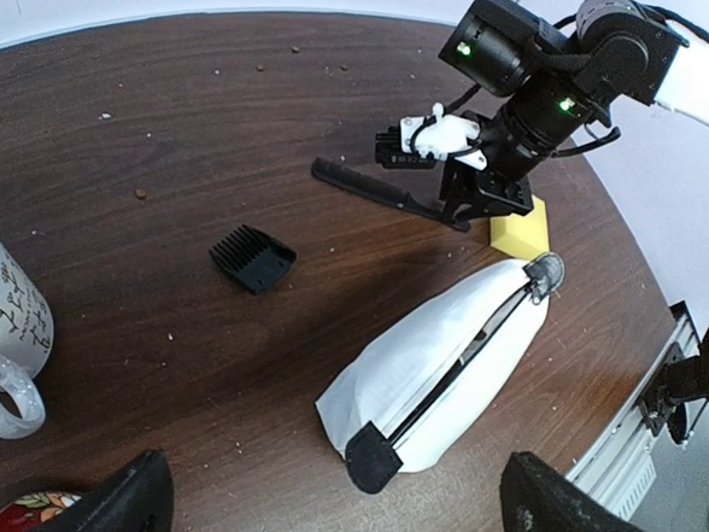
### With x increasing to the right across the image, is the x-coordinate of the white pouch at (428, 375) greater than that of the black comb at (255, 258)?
yes

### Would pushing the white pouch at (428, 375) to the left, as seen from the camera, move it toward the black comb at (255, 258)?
yes

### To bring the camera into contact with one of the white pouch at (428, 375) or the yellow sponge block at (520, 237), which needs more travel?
the yellow sponge block

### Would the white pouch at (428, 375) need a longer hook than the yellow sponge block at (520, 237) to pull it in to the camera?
no

